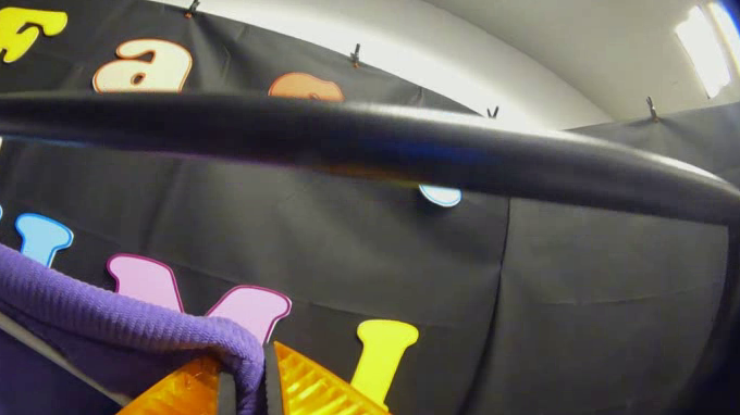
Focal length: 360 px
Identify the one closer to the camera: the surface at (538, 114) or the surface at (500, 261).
The surface at (500, 261)
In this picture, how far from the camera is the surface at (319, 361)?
~58.0 cm
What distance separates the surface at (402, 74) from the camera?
~106.3 cm
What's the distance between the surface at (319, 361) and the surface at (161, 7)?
~103.7 cm
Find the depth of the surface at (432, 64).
~140.2 cm
